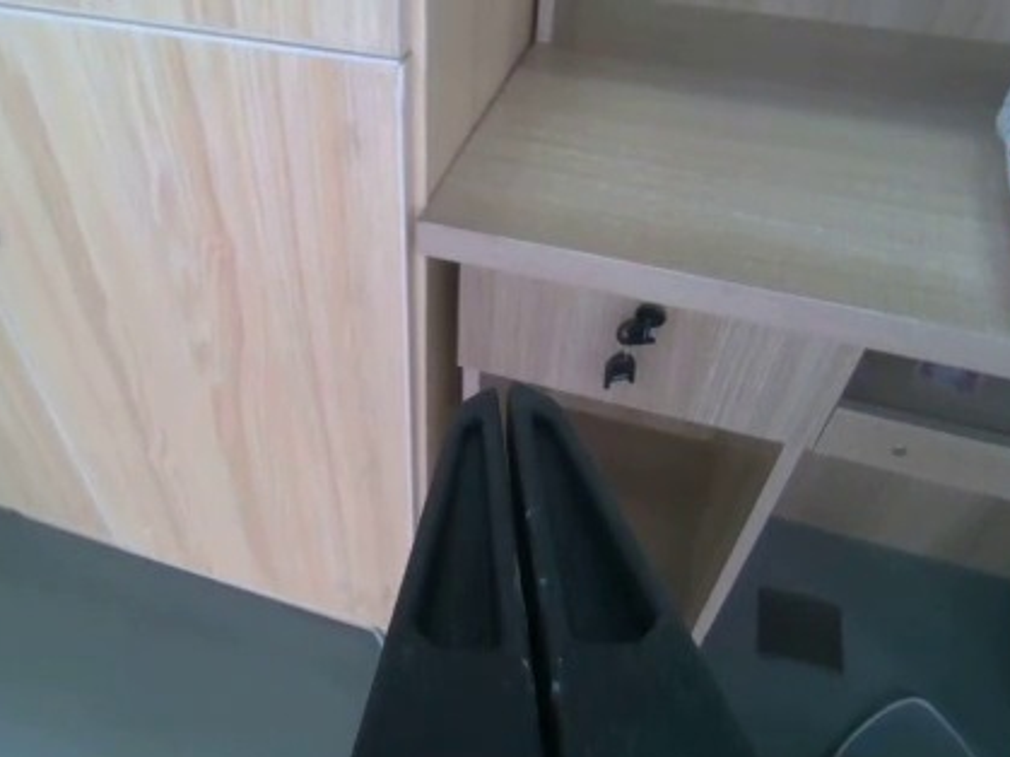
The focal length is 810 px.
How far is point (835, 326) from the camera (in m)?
0.477
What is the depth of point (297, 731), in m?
0.897
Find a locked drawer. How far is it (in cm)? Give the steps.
Pixel: (743, 377)
Opposite edges: (462, 316), (834, 397)
Apparent span = √((834 - 462)² + (397 - 316)²) = 381 px
True span ≈ 25.2 cm
Distance = focal length × true span / apparent span = 810 × 25.2 / 381 = 53.6 cm
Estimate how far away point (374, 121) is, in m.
0.479
